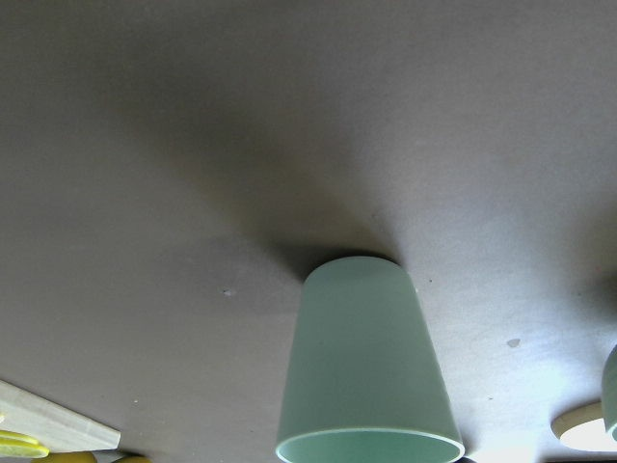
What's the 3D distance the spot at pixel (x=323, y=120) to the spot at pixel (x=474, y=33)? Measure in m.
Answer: Close to 0.054 m.
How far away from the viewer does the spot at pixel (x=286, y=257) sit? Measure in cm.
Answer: That's 22.1 cm.
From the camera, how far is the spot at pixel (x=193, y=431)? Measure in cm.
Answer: 47.0 cm from the camera.
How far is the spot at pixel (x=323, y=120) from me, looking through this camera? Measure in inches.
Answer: Roughly 6.2 in from the viewpoint.
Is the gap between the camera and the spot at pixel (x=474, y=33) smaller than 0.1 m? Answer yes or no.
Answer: no
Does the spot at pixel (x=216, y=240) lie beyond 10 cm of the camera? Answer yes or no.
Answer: yes
